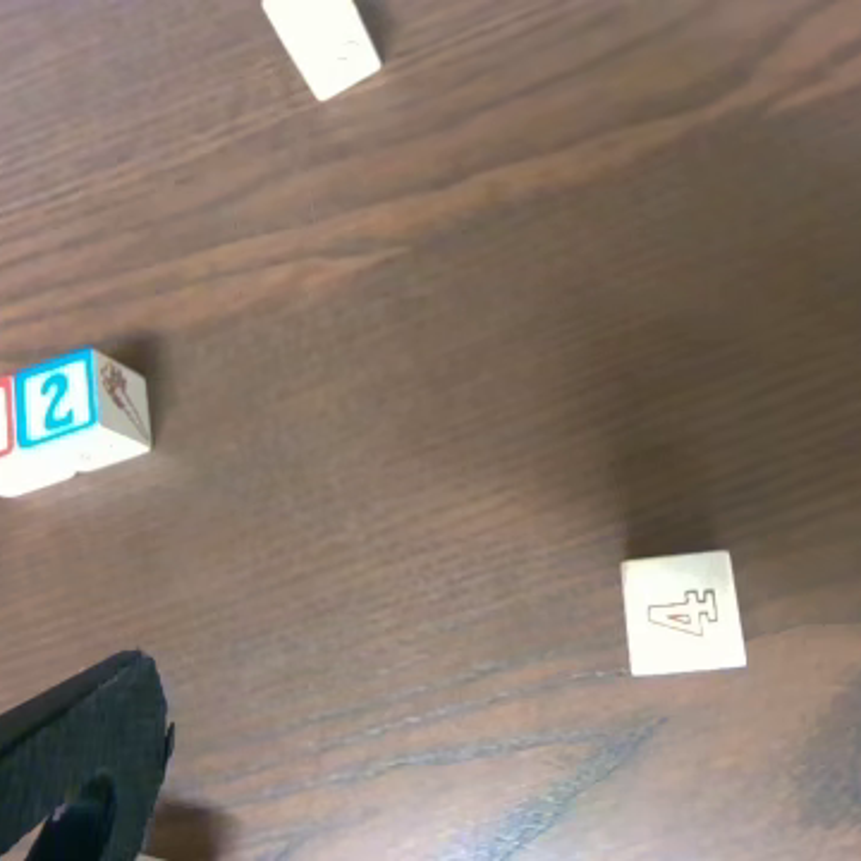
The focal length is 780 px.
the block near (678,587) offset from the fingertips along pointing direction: 0.098 m.
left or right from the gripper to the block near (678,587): Right.
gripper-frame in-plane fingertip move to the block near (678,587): Right by 0.038 m, down by 0.053 m.
